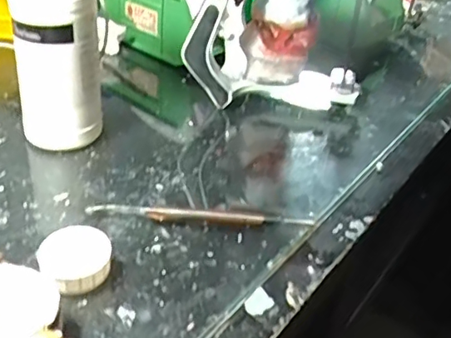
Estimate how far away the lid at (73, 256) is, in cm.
36.7
